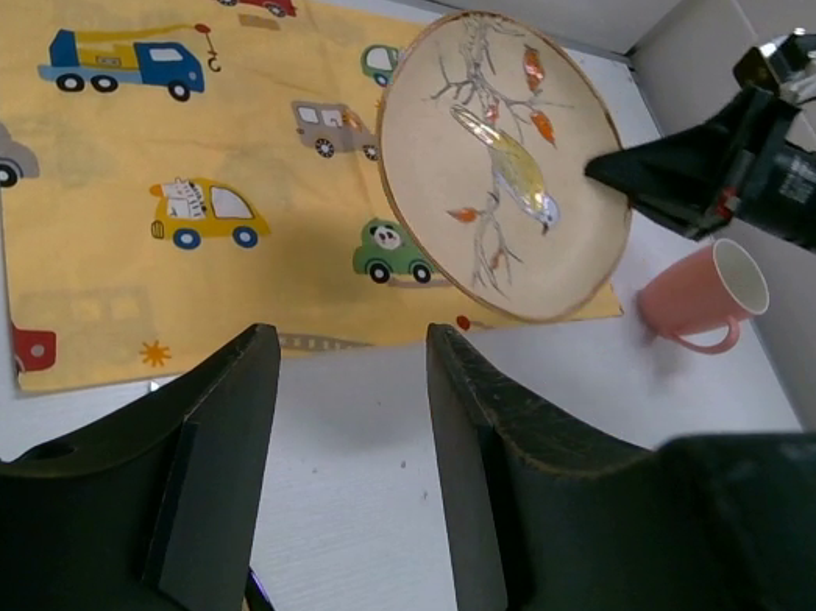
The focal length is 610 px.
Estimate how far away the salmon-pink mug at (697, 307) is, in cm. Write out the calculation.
Actual size: about 11.6 cm
Opposite edges: (668, 337), (749, 256)
Apparent size = sqrt((749 - 668)^2 + (337 - 256)^2) = 115 px
Distance = focal length * actual size / apparent size = 610 * 11.6 / 115 = 61.5 cm
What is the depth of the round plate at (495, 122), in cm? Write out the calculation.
Actual size: about 19.4 cm
Opposite edges: (413, 43), (598, 289)
Apparent size = sqrt((598 - 413)^2 + (289 - 43)^2) = 308 px
Distance = focal length * actual size / apparent size = 610 * 19.4 / 308 = 38.4 cm
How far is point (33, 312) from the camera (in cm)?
36.0
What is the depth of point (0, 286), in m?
0.36
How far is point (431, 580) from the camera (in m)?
0.41
